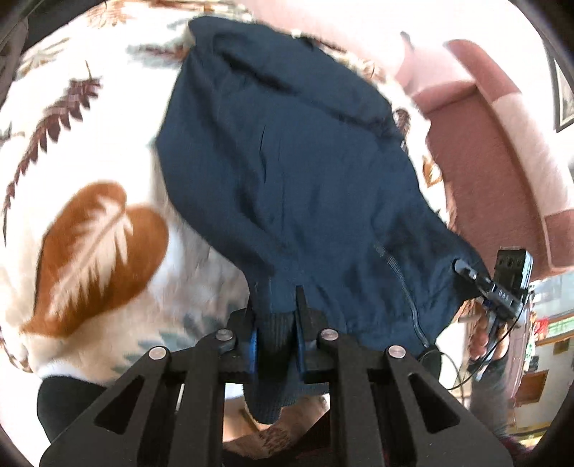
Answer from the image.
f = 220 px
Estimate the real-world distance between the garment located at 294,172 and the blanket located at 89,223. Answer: 0.194 m
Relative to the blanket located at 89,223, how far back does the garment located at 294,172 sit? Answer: 0.103 m
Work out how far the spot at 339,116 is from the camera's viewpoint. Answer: 0.301 m
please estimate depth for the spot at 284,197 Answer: 0.207 m
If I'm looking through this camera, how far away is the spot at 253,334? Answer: 0.080 m
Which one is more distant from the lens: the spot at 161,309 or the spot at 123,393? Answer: the spot at 161,309
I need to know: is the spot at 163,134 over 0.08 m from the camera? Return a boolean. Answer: true
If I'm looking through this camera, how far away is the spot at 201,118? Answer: 0.177 m
